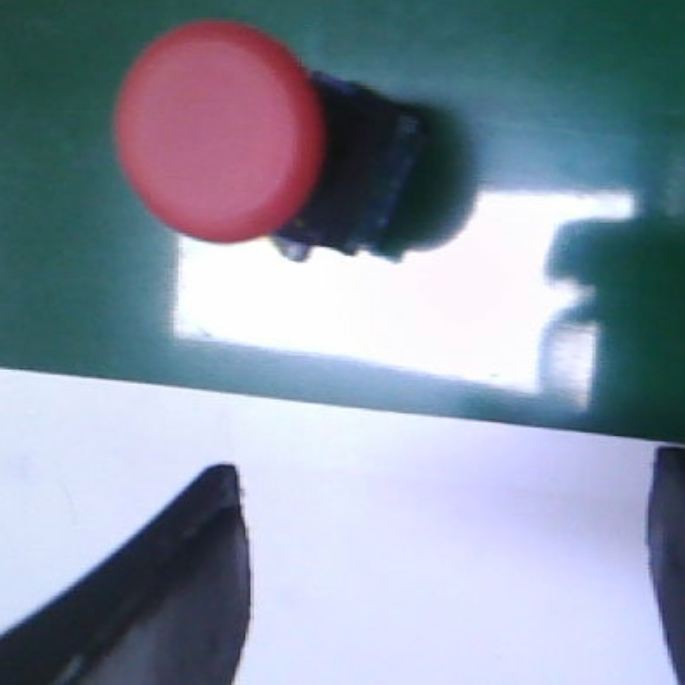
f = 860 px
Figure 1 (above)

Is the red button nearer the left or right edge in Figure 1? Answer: left
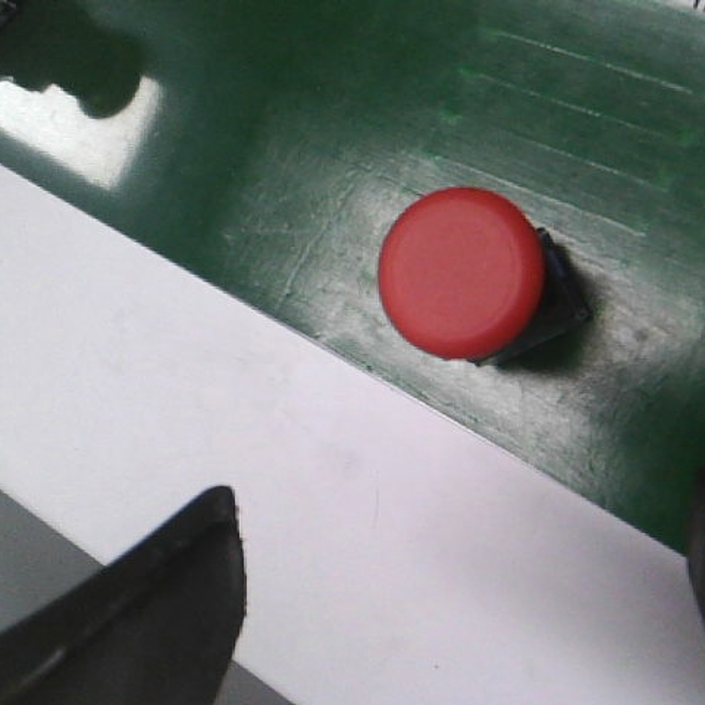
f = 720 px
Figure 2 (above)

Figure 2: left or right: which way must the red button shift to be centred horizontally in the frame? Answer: left
